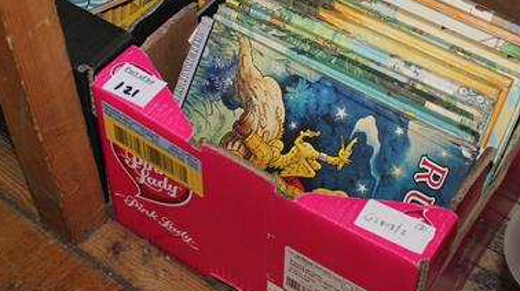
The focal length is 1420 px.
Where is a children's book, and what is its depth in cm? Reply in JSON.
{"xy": [312, 125], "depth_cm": 118.8}
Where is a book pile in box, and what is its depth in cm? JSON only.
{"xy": [359, 78], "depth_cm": 118.1}
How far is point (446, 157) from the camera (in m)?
1.139
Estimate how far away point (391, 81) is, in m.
1.177
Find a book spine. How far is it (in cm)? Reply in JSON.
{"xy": [395, 129], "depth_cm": 115.4}
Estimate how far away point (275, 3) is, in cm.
124.3
